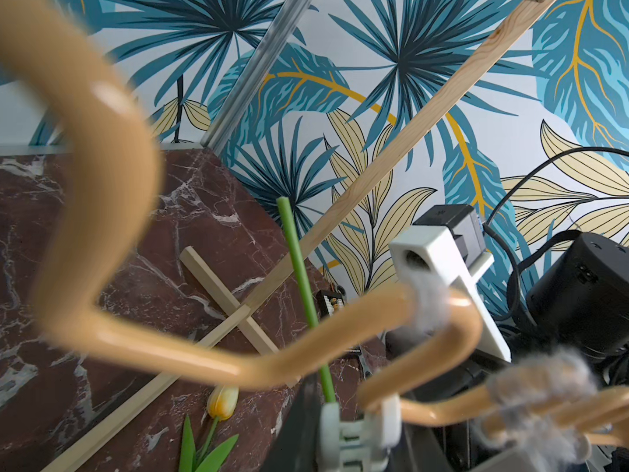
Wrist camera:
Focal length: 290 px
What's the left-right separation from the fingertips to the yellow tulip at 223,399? left: 16.1 centimeters
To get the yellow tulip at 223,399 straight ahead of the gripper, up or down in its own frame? down
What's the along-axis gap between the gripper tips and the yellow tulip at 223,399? approx. 16.8 centimeters
